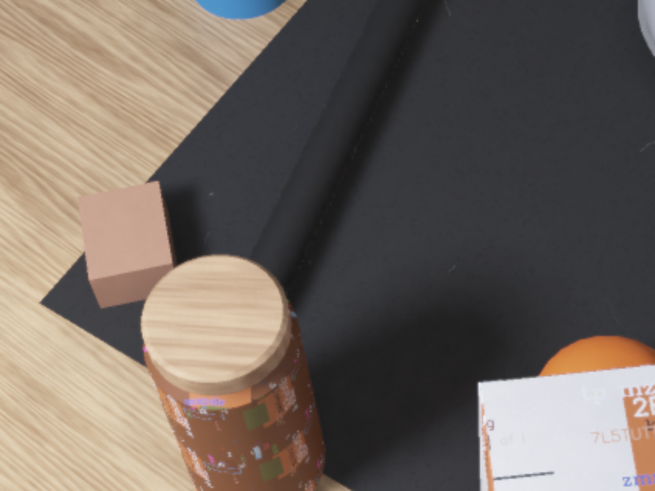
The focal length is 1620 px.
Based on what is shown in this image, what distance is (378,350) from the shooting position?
2.559 ft

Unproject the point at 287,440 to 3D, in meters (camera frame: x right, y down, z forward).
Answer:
(-0.017, 0.082, 0.680)

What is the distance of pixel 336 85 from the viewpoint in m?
0.839

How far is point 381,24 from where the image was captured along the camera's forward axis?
85.5cm

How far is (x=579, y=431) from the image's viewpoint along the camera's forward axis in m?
0.582

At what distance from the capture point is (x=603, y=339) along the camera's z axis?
0.707 m

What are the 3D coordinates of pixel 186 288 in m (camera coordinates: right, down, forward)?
(-0.055, 0.017, 0.643)

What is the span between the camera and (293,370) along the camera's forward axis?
0.648m

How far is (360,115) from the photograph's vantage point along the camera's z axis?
830mm

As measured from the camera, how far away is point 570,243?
80.2cm

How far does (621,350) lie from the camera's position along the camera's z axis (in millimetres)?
698
